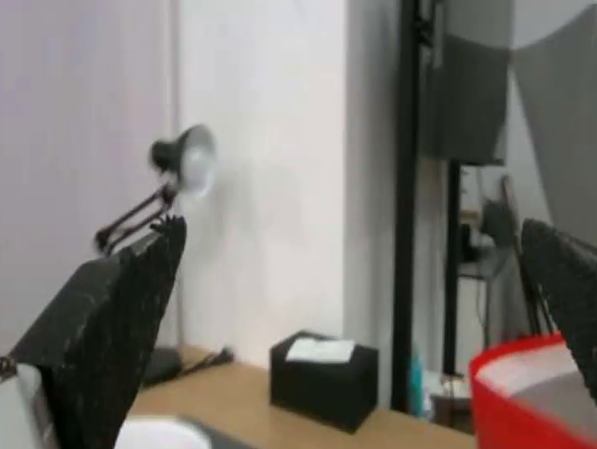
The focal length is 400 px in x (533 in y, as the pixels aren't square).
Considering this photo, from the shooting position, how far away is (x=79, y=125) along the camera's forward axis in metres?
1.078

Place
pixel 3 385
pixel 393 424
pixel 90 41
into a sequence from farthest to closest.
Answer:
pixel 90 41 > pixel 393 424 > pixel 3 385

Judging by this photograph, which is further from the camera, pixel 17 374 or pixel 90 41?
pixel 90 41

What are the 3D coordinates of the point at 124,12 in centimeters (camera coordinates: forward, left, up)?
(113.8, 47.6, 43.6)

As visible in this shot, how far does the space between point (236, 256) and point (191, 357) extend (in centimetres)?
24.3

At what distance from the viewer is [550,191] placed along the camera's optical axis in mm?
1714

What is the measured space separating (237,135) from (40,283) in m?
0.564

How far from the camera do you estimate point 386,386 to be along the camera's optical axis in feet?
3.424

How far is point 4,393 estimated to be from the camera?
0.068m

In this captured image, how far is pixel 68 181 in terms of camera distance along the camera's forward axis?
3.516 ft

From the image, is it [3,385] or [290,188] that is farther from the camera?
[290,188]

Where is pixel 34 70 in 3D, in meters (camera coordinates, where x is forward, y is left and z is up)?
(0.991, 0.623, 0.273)

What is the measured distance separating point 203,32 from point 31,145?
0.459m

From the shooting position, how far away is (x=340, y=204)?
874 millimetres

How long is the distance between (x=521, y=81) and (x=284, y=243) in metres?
1.244

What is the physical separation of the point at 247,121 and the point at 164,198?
0.240 m

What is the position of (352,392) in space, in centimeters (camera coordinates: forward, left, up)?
(74.6, -10.2, -23.6)

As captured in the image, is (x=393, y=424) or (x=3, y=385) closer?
(x=3, y=385)

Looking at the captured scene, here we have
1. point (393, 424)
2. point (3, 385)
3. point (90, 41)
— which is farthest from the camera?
point (90, 41)

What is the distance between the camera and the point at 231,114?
3.412 ft

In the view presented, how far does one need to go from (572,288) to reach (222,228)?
40.47 inches

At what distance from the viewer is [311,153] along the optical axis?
0.907 meters

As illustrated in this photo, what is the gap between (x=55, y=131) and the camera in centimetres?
103.7
